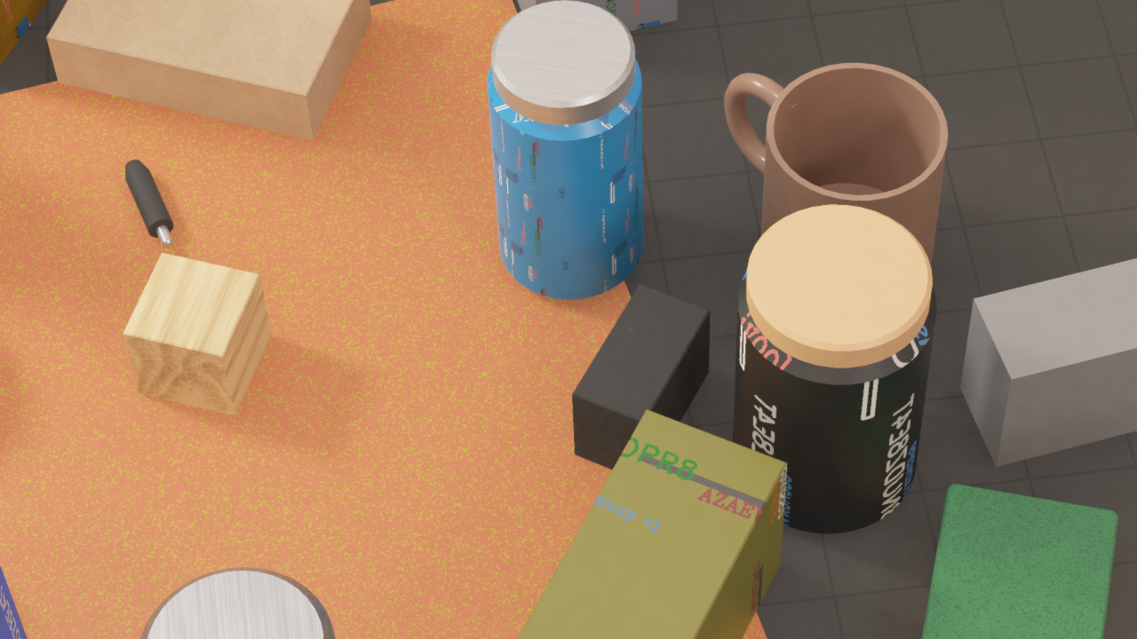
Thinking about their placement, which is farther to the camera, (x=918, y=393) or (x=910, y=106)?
(x=910, y=106)

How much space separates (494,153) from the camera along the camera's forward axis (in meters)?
1.19

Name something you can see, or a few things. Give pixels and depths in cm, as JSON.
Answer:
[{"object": "mug", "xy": [846, 144], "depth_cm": 125.7}]

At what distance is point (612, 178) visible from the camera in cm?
118.1

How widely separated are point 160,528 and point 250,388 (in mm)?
80

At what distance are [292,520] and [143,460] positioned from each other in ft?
0.24

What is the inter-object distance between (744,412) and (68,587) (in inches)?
11.61

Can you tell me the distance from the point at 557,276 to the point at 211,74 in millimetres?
198

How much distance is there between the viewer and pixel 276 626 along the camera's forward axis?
3.356 ft

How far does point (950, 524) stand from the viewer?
3.734ft

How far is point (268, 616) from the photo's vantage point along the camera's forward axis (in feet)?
3.37

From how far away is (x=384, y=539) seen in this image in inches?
46.22

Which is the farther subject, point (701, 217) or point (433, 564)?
point (701, 217)

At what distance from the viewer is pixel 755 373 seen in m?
1.10

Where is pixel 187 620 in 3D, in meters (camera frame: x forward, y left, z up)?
(1.025, 0.142, -0.112)

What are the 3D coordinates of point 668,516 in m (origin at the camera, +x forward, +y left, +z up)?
(1.084, -0.039, -0.077)

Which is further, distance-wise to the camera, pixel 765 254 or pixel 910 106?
pixel 910 106

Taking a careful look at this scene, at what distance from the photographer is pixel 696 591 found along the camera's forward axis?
106.4cm
